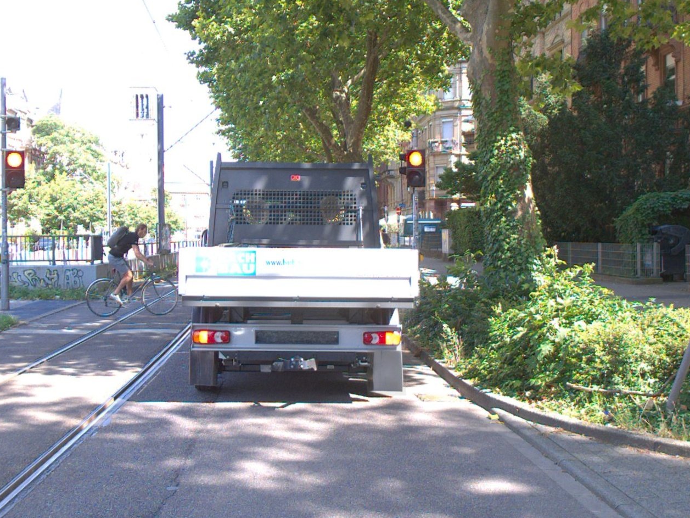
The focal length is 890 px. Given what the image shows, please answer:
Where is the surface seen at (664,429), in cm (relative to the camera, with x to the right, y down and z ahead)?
(229, 117, 655)

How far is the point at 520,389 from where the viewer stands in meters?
8.21

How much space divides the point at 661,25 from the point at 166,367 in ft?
29.4

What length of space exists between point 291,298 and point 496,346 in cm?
247

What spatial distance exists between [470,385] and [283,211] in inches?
111

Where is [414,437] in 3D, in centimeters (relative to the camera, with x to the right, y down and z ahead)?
(58, 142, 750)

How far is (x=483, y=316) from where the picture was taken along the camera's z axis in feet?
35.8

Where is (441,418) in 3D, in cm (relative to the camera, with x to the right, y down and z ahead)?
(82, 130, 768)

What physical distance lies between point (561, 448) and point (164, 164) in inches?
1244

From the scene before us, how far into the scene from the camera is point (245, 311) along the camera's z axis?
8378 millimetres

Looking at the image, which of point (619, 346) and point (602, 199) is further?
point (602, 199)

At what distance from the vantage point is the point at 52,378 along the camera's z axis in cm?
933

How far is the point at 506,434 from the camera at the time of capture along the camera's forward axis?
278 inches

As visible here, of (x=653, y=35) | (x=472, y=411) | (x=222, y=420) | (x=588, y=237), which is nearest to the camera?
(x=222, y=420)

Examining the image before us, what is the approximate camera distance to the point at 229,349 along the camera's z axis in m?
8.05

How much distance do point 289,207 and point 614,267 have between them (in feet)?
68.2

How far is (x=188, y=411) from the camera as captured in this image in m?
7.68

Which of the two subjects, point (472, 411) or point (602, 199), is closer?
point (472, 411)

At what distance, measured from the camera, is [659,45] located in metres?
14.2

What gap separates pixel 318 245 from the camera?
31.3 feet

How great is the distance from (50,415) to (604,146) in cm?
2206

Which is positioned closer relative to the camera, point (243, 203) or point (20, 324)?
point (243, 203)

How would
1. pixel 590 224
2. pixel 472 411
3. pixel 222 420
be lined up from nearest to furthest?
pixel 222 420 < pixel 472 411 < pixel 590 224
